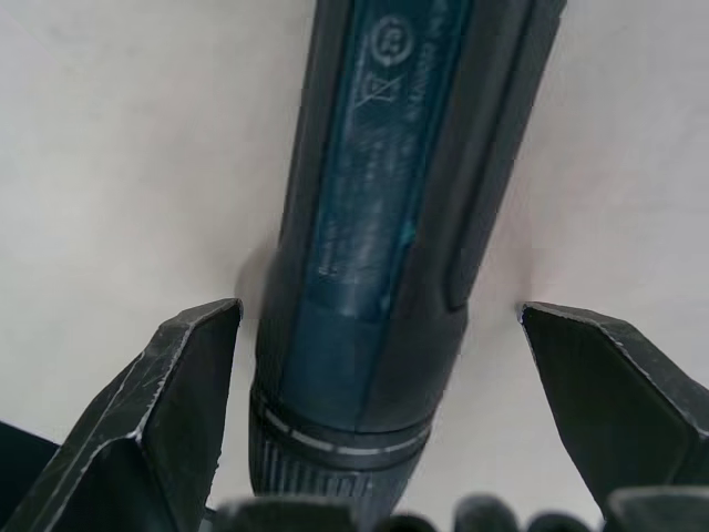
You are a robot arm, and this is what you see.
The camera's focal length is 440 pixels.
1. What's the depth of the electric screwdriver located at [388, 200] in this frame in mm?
approx. 63 mm
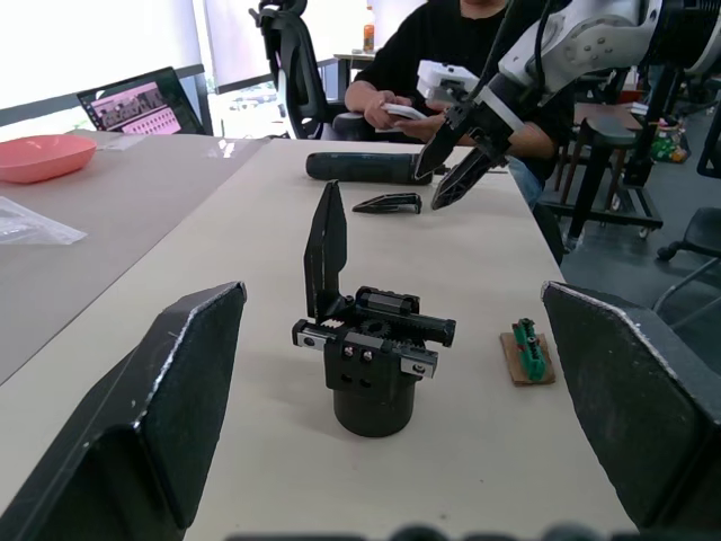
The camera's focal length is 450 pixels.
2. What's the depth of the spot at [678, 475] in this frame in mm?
approx. 62 mm
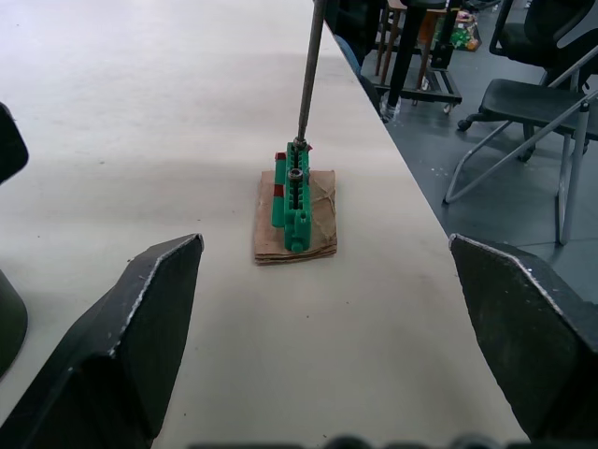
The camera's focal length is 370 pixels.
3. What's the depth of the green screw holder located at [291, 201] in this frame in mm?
approx. 123 mm
